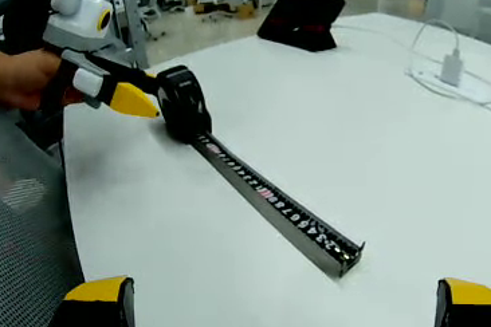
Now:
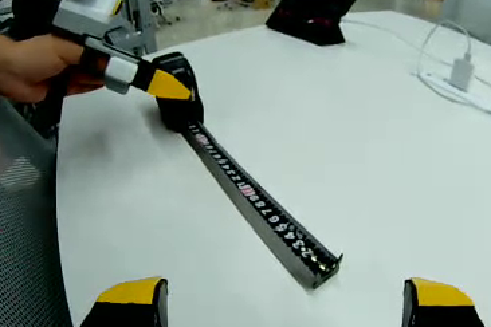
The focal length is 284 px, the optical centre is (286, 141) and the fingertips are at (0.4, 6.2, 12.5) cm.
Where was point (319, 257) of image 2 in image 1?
[343, 248]
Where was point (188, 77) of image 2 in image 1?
[195, 89]
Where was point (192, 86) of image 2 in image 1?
[199, 98]
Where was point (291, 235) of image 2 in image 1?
[314, 230]
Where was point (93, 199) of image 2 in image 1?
[109, 212]
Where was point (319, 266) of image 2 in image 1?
[344, 255]
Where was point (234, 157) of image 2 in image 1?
[247, 163]
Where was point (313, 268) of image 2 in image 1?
[338, 258]
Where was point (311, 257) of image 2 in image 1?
[335, 248]
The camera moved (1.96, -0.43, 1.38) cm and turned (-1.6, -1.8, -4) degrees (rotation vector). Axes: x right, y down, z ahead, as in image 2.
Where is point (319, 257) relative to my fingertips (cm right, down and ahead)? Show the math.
Same point in image 1: (343, 248)
Lens distortion: small
Without the rotation = (343, 248) rotated by (1.6, 1.8, 4) degrees = (344, 244)
Shift in x = 344 - 319 = 25 px
Pixels from centre = 344 - 286 = 58 px
Depth = (focal length * move right - pixels from centre * move ahead) / shift = (284 * 1.96 - 58 * 1.38) / 25 = (556.64 - 80.04) / 25 = 476.6 / 25 = 19.1 cm
Right of the camera ≈ 2.4 cm
Down from the camera ≈ 8.4 cm
From the fingertips = (right, down, depth) - fingertips = (2.4, 8.4, 19.1) - (0.4, 6.2, 12.5) = (2.0, 2.2, 6.6) cm
Between the fingers? no
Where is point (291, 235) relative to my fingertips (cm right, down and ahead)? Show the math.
Same point in image 1: (314, 230)
Lens distortion: small
Without the rotation = (314, 230) rotated by (1.6, 1.8, 4) degrees = (317, 224)
Shift in x = 317 - 291 = 26 px
Pixels from centre = 317 - 286 = 31 px
Depth = (focal length * move right - pixels from centre * move ahead) / shift = (284 * 1.96 - 31 * 1.38) / 26 = (556.64 - 42.78) / 26 = 513.86 / 26 = 19.8 cm
Right of the camera ≈ 0.4 cm
Down from the camera ≈ 6.8 cm
From the fingertips = (right, down, depth) - fingertips = (0.4, 6.8, 19.8) - (0.4, 6.2, 12.5) = (0.0, 0.6, 7.3) cm
Between the fingers? no
